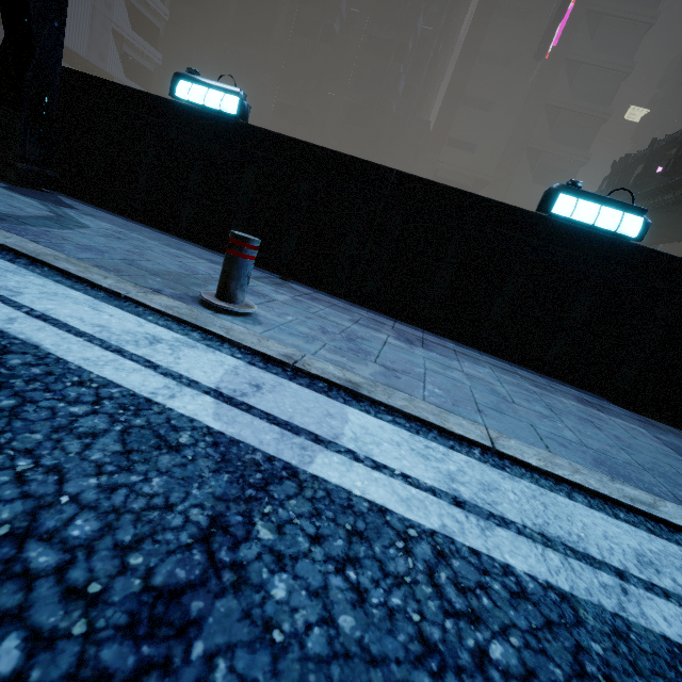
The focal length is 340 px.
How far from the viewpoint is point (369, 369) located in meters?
2.54

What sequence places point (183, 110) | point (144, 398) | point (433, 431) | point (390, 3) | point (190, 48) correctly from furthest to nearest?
point (190, 48) → point (390, 3) → point (183, 110) → point (433, 431) → point (144, 398)

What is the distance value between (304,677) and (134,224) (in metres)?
6.34

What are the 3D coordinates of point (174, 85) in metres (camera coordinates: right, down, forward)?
(-2.63, -4.02, 5.38)

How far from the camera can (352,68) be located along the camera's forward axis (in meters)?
55.4

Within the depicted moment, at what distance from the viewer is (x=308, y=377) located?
2061mm

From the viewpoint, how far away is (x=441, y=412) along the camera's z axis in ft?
7.01

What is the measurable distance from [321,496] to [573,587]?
88 centimetres

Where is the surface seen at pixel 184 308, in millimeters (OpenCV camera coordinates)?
(-1091, -227, 2383)

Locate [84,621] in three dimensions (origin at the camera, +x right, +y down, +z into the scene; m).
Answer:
(-0.47, 0.52, 0.63)

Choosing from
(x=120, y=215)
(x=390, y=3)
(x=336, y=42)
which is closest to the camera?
(x=120, y=215)

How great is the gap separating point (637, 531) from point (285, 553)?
71.2 inches

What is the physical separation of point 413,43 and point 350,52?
1015 centimetres

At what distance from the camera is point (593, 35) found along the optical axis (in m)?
48.2

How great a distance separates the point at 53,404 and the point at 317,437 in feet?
3.05

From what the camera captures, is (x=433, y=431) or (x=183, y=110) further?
(x=183, y=110)

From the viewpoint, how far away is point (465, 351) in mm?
4562

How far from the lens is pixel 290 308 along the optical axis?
3.54 metres

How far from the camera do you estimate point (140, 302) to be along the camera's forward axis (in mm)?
2242

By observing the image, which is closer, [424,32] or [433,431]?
[433,431]

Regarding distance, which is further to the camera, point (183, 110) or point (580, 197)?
point (183, 110)

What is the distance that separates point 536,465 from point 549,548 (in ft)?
2.21

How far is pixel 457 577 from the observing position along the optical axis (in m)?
1.01
